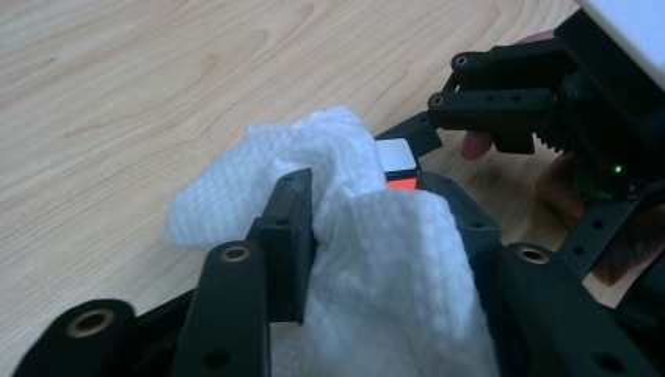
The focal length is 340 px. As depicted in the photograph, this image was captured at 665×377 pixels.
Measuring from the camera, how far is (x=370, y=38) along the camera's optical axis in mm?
251

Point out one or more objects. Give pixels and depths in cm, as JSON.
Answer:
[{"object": "crumpled white tissue", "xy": [377, 259], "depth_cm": 7.8}, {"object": "cube", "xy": [397, 161], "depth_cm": 11.9}]

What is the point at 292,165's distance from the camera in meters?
0.11

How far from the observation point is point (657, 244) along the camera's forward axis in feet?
0.38

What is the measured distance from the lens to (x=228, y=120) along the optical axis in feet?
0.65

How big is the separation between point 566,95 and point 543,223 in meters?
0.09

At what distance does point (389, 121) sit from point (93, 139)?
168 millimetres

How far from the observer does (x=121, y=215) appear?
0.534 ft

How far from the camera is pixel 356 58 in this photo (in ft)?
0.78

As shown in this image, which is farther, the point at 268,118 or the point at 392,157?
the point at 268,118

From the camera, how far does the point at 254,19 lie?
246mm

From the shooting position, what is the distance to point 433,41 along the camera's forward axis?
25.9cm

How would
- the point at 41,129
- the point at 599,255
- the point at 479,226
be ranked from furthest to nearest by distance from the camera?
the point at 41,129 > the point at 599,255 > the point at 479,226

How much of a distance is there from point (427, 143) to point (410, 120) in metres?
0.01

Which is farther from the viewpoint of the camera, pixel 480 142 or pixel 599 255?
pixel 480 142

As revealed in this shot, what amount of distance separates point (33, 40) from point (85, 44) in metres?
0.03

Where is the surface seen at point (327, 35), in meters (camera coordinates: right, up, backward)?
(-0.004, 0.112, -0.247)

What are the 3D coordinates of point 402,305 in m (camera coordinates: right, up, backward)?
(0.015, -0.025, -0.074)
